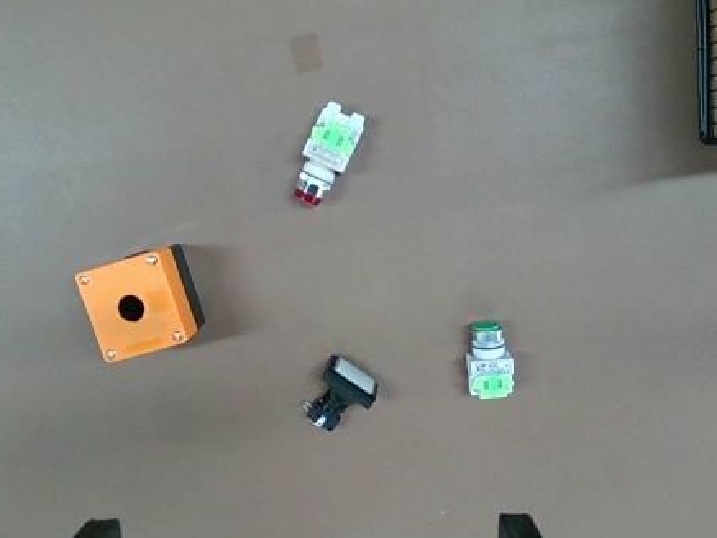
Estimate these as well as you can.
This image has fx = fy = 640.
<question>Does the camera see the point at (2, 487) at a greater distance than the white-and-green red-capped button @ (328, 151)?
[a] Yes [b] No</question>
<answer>a</answer>
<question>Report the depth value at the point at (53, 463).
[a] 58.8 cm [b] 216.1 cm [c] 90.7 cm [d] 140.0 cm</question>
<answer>a</answer>
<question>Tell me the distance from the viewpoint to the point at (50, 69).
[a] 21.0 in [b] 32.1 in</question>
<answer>a</answer>
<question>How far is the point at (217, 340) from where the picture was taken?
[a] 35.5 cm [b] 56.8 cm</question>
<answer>b</answer>
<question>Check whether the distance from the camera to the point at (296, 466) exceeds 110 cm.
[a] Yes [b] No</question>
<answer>b</answer>
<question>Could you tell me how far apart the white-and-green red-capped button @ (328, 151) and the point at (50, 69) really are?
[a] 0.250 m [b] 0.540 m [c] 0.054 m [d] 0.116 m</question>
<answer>a</answer>
